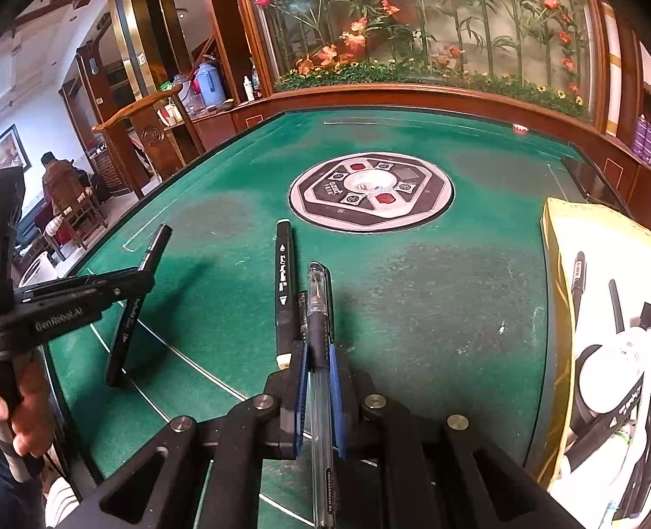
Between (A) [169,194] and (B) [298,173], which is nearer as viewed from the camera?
(B) [298,173]

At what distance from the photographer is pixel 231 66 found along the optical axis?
49.34 inches

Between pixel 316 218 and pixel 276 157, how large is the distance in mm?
221

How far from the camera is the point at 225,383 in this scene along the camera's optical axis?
0.154m

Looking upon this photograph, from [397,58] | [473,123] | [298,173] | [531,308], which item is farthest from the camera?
[397,58]

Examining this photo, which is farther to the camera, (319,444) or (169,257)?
(169,257)

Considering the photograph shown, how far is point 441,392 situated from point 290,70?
1651 mm

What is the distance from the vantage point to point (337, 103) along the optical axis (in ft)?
3.938

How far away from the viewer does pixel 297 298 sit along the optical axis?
0.606ft

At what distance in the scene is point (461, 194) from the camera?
267 mm

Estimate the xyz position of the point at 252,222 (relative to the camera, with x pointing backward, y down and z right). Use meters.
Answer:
(-0.285, -0.047, -0.080)

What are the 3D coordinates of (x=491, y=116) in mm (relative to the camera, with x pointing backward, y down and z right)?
(-893, -677, 746)

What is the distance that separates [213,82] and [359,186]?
171.3cm

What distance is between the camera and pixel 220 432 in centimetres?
6.0

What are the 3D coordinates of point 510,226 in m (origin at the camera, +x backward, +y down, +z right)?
(-0.218, -0.040, 0.184)

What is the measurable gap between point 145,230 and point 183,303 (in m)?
0.214

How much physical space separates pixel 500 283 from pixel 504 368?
71 millimetres

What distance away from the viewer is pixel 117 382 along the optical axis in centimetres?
15.5

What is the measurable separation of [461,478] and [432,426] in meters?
0.024

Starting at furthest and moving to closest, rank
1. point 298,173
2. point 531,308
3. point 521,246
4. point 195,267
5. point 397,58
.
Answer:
point 397,58 → point 298,173 → point 195,267 → point 521,246 → point 531,308

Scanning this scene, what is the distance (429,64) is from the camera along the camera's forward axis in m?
0.938

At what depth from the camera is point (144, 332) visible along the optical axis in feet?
0.638

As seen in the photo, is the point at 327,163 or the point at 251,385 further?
the point at 327,163
